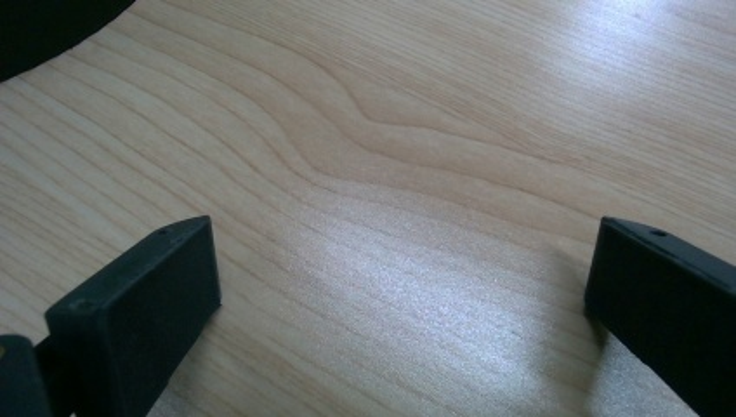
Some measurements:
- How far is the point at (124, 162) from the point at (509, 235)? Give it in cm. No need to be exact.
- Best guess: 12 cm.
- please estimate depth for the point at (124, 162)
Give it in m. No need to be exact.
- About 0.12 m from the camera.
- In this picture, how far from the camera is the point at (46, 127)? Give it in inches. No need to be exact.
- That's 5 in.
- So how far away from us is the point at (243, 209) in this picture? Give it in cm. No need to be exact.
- That's 11 cm.
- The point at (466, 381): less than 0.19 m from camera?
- Yes
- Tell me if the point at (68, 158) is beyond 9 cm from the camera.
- Yes
